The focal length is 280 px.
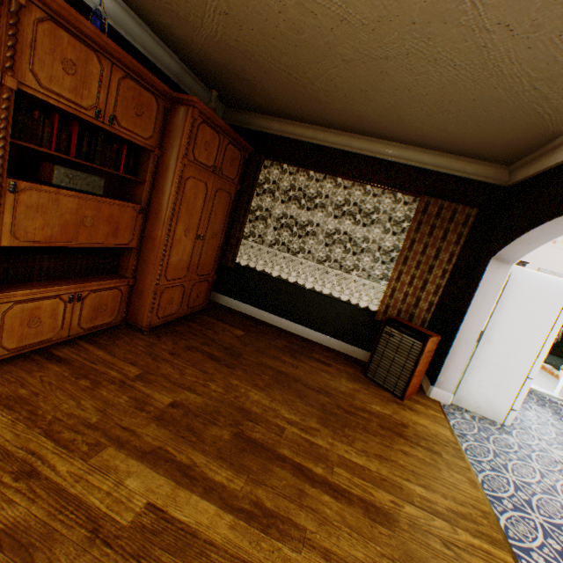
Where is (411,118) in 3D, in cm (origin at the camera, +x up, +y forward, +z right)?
(183, 316, 145)

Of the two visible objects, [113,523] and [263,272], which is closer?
[113,523]

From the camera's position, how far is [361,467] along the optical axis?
90.0 inches

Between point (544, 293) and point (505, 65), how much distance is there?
2.82 metres

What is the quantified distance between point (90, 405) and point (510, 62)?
12.8 ft

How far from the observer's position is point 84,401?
2.11 meters

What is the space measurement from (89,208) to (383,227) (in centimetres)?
377

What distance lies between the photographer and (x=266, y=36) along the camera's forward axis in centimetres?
251

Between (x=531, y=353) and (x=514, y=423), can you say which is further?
(x=514, y=423)

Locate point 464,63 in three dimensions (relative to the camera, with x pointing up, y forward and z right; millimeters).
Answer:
(1647, 2129, 1380)

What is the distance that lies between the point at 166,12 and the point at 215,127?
3.32 ft

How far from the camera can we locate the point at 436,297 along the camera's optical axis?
4.02 metres

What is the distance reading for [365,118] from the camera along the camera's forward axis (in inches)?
137

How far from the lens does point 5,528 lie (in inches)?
50.6

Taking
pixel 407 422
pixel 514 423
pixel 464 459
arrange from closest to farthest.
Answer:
pixel 464 459
pixel 407 422
pixel 514 423

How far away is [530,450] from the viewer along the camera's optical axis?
3334mm

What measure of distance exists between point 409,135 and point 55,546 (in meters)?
4.68

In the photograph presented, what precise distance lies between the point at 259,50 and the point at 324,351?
3.84 m

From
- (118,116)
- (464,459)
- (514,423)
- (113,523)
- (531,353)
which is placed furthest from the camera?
(514,423)

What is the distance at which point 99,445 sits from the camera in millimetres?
1805

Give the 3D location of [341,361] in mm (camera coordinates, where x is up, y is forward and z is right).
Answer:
(-1198, 4234, 906)

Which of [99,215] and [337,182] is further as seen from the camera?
[337,182]

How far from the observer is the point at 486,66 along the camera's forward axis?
2086 millimetres
